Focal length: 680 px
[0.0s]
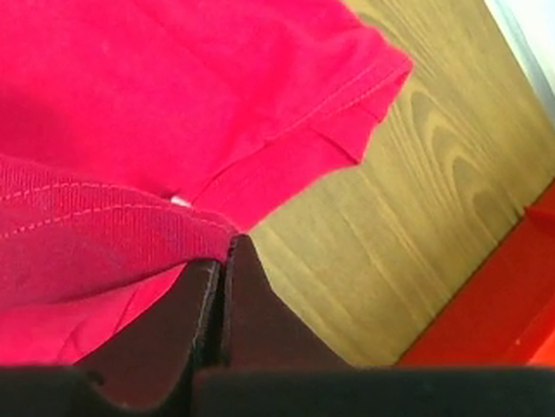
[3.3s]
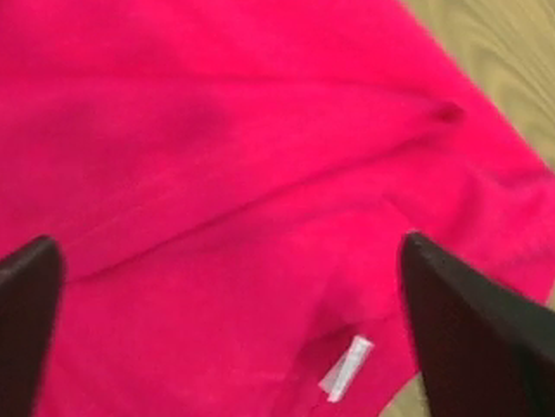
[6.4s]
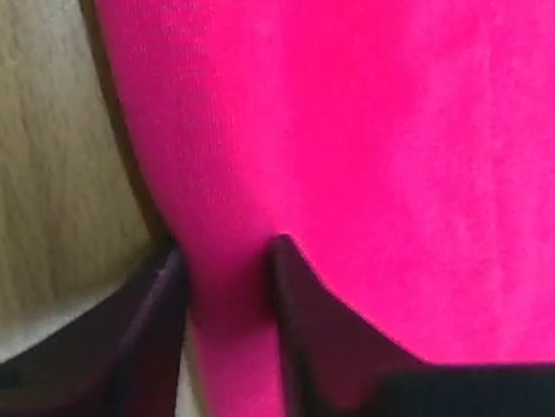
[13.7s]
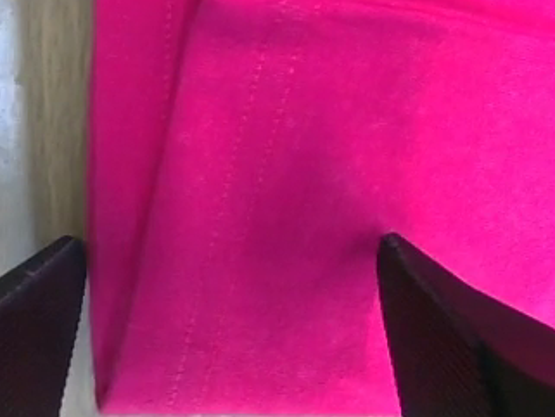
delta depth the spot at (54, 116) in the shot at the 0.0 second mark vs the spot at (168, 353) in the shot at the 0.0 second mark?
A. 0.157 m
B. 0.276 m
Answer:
A
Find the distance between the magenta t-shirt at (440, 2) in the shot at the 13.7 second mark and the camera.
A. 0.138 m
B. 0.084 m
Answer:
A
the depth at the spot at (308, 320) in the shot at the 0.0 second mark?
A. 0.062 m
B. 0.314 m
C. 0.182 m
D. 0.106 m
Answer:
B
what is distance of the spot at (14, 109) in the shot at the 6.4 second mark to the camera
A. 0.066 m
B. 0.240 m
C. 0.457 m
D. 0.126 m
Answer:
D
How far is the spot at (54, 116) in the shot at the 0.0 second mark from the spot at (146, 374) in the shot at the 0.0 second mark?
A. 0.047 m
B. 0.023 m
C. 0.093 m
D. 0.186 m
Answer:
D
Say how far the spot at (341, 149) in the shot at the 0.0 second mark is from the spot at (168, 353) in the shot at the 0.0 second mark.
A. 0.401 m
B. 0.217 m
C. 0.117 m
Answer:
B
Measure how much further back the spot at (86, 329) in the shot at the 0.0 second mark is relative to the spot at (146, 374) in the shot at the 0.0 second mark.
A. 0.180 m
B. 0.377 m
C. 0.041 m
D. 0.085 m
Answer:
A
